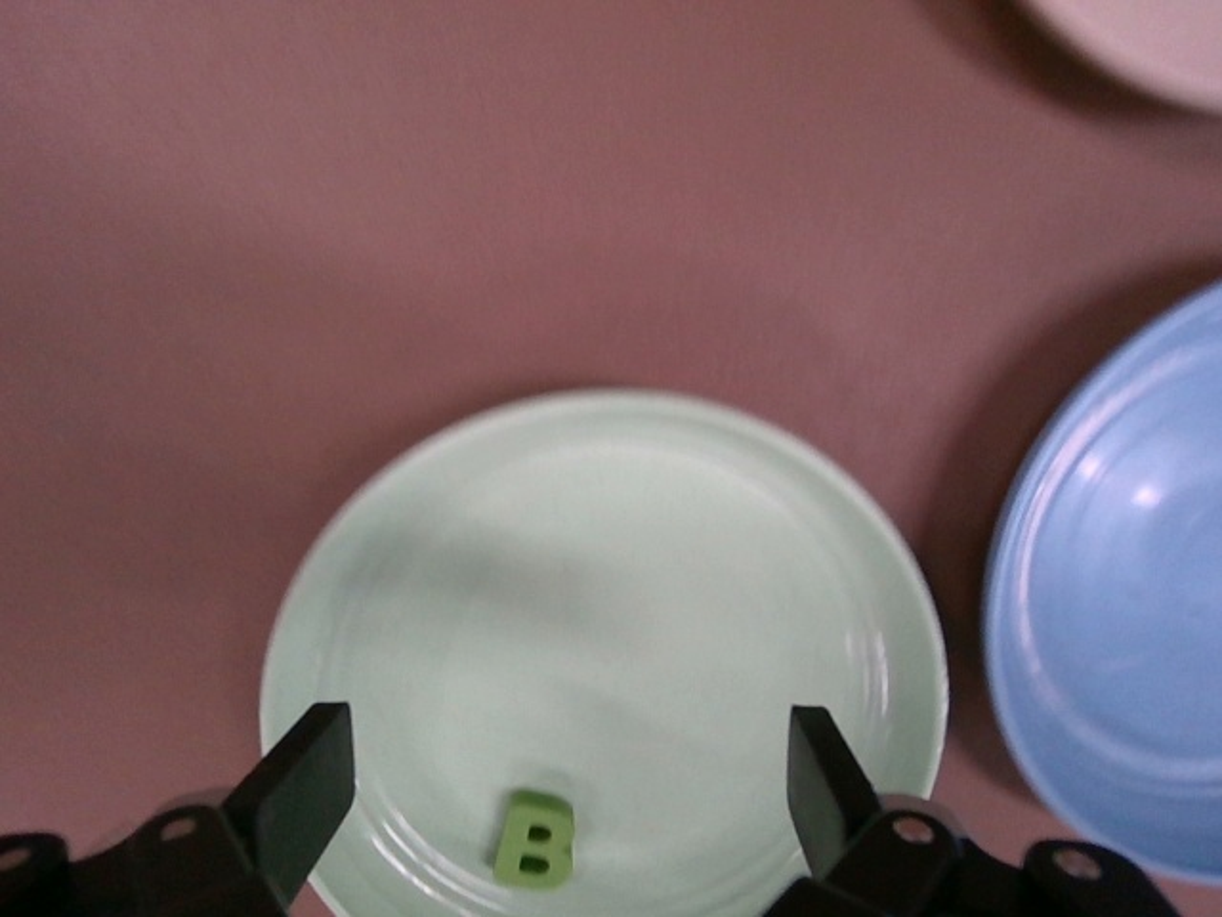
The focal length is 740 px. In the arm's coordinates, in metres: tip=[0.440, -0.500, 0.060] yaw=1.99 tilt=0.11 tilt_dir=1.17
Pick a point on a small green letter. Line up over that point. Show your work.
Small green letter: pixel (537, 835)
Spot straight below the gripper: (568, 632)
Offset right in the image ≈ -0.011 m
Offset up in the image ≈ -0.067 m
Image right, in the arm's axes = (cos(yaw), sin(yaw)) = (cos(1.99), sin(1.99)) = (-0.407, 0.913)
Image up, in the arm's axes = (-sin(yaw), cos(yaw)) = (-0.913, -0.407)
Move = offset right × image right + offset up × image up = -0.011 × (-0.407, 0.913) + (-0.067) × (-0.913, -0.407) = (0.066, 0.017) m
Target = tip + move = (0.440, -0.500) + (0.066, 0.017) = (0.506, -0.483) m
Distance to move = √(0.066² + 0.017²) = 0.068 m
Lined up before the move (within 0.02 m)? 0.068 ≥ 0.02, so no
